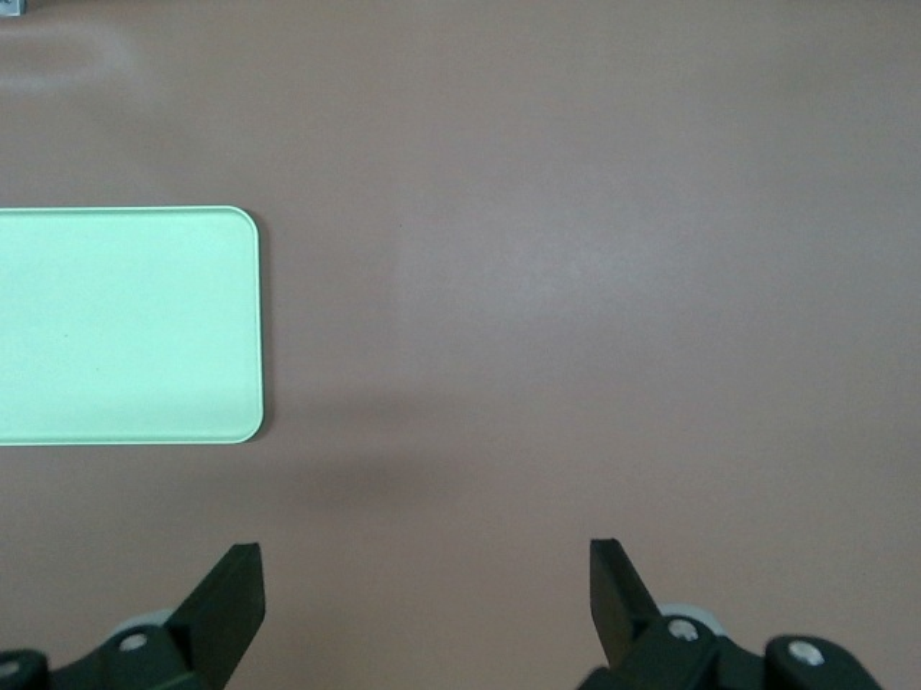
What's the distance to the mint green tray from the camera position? approx. 0.630 m
